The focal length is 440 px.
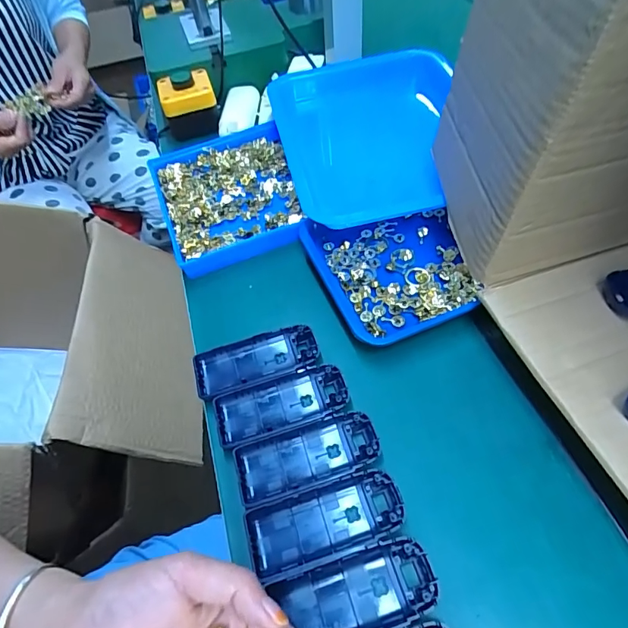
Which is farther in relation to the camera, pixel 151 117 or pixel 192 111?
pixel 151 117

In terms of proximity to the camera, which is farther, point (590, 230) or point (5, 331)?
point (5, 331)

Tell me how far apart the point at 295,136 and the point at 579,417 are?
533 mm

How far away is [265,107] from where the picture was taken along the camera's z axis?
2.042 feet

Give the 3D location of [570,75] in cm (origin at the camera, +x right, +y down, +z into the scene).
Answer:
(13.2, -12.3, 22.5)

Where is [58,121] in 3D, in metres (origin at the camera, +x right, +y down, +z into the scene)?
(-0.490, -0.368, 0.839)

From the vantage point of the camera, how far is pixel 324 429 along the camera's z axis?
336mm

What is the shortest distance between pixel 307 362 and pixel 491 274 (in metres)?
0.162

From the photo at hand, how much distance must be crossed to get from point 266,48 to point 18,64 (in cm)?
48.0

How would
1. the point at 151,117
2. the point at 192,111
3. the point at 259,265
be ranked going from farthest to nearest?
the point at 151,117 → the point at 192,111 → the point at 259,265

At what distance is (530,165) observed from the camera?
26.5 centimetres

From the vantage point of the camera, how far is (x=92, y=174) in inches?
35.77

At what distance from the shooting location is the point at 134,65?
1.956 meters

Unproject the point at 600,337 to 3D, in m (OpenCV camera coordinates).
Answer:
(0.212, 0.017, 0.323)

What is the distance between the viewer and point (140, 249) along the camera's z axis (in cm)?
64.7

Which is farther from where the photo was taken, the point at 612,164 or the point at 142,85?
the point at 142,85

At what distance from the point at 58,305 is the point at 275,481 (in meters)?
0.645

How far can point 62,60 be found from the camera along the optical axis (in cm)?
78.5

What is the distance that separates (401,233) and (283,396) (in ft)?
0.688

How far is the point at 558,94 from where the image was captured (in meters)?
0.234

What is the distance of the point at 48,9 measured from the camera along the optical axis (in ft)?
2.697

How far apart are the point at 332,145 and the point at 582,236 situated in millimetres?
437

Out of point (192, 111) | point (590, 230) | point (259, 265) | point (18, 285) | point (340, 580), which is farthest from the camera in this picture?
point (18, 285)
